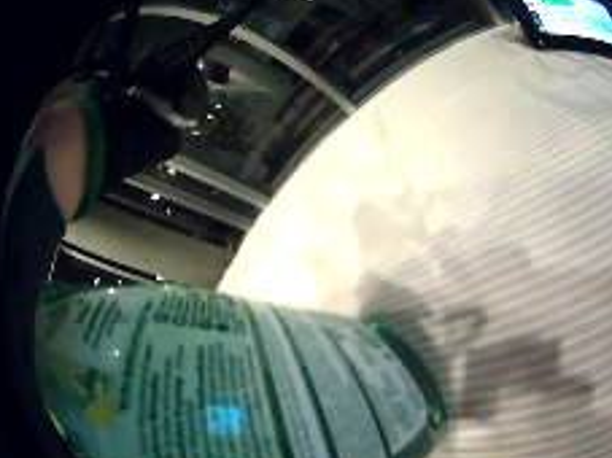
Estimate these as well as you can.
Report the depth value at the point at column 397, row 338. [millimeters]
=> 127
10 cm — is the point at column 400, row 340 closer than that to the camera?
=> Nope.
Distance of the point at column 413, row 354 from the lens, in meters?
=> 0.112
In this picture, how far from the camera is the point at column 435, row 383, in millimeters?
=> 89
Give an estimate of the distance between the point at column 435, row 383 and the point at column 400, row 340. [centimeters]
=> 4.1
